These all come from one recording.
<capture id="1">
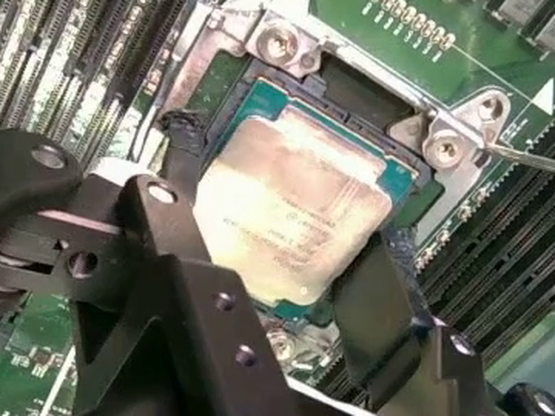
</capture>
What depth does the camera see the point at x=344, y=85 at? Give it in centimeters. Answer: 14.2 centimetres
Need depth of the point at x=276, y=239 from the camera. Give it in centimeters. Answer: 15.1 centimetres
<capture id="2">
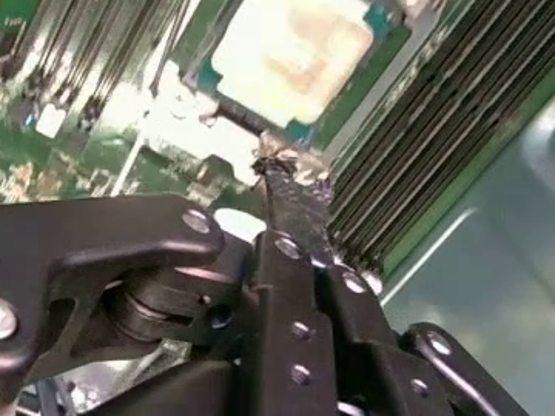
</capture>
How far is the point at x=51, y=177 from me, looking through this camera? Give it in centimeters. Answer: 22.9 centimetres
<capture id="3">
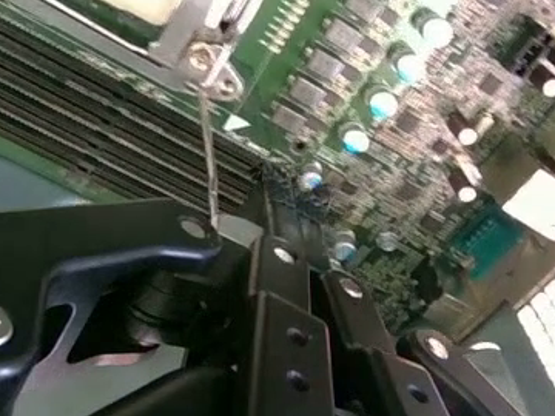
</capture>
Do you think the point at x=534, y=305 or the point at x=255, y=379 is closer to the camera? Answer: the point at x=255, y=379
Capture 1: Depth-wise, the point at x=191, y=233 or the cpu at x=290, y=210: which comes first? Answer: the point at x=191, y=233
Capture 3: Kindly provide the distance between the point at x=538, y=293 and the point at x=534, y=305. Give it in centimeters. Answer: 0.5 centimetres
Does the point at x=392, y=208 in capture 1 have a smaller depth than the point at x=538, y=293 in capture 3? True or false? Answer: true
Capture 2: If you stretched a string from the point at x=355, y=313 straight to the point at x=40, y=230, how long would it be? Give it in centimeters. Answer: 6.0 centimetres
